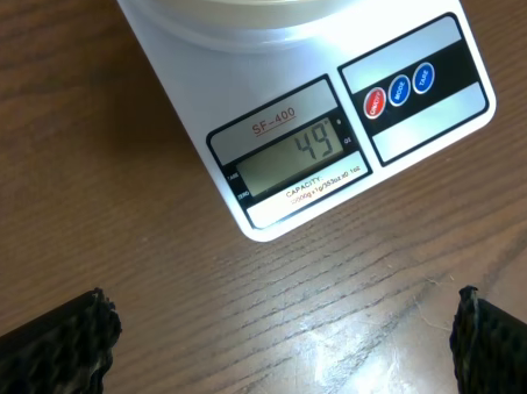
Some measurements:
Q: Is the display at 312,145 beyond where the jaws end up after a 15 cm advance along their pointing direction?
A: no
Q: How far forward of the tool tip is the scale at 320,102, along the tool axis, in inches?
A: about 4.5 in
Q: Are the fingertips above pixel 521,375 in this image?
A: yes
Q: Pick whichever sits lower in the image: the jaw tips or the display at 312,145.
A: the jaw tips
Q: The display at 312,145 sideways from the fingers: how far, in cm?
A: 1.3 cm to the right
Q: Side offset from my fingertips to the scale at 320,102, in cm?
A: 1.7 cm to the right
